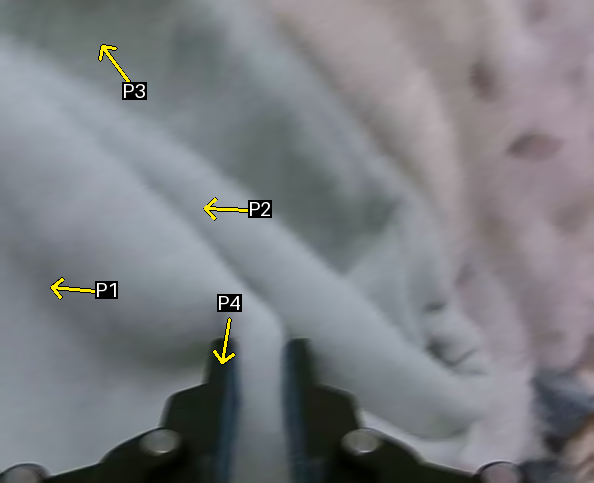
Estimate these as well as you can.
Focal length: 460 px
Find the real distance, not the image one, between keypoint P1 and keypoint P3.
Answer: approximately 3.3 inches
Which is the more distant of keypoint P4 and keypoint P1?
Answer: keypoint P1
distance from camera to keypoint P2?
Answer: approximately 4.9 inches
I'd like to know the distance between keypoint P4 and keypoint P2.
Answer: approximately 1.7 inches
